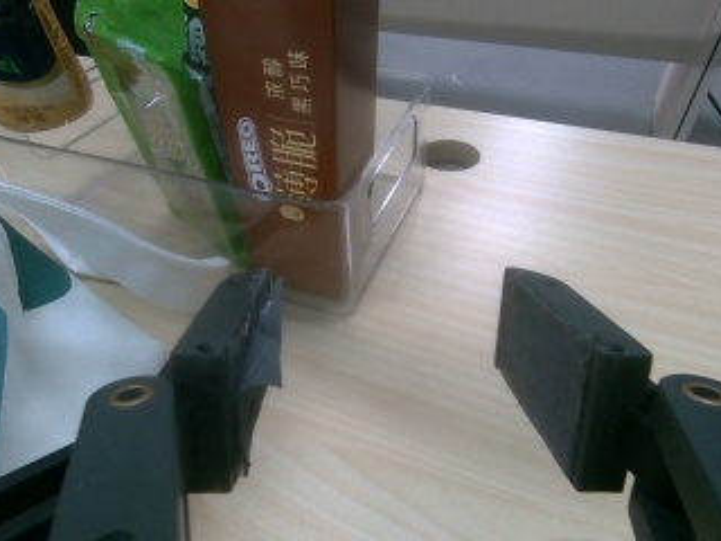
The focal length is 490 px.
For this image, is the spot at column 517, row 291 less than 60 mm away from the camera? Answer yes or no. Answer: no
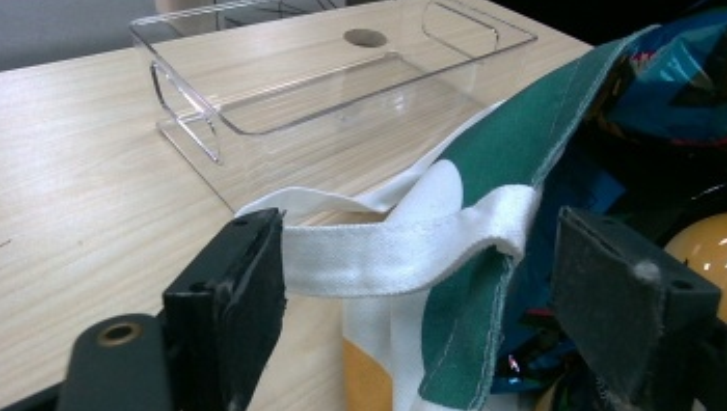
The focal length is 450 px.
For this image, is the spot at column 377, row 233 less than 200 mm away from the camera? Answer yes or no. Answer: yes
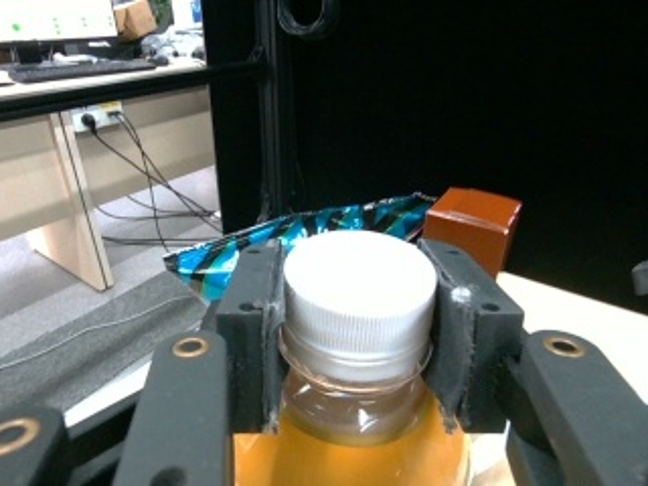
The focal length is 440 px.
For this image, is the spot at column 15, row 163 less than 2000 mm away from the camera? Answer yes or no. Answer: yes
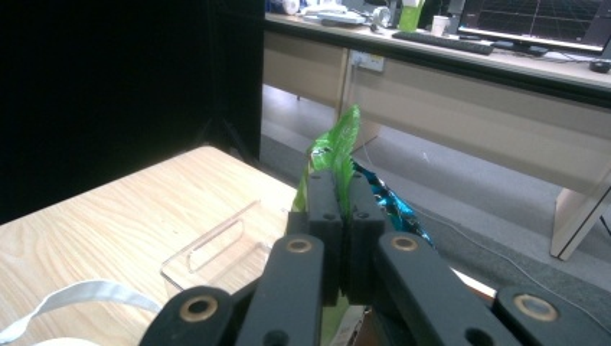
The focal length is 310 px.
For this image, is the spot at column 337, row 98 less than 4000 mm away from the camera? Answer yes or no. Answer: yes
